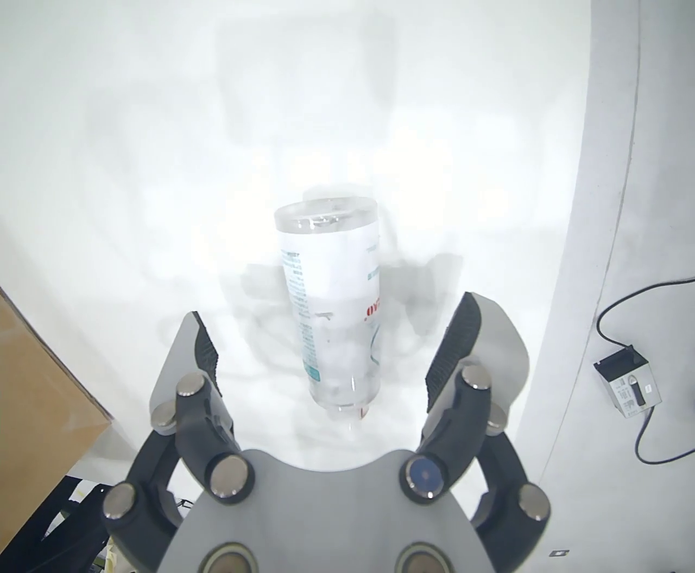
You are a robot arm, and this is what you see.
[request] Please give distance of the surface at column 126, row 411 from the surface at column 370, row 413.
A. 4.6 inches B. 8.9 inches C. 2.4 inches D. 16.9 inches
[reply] B
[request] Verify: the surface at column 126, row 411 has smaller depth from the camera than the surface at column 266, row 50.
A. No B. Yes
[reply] A
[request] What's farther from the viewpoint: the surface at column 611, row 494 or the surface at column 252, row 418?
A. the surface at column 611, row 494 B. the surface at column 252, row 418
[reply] A
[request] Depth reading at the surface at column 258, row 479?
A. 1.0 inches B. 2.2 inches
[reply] B
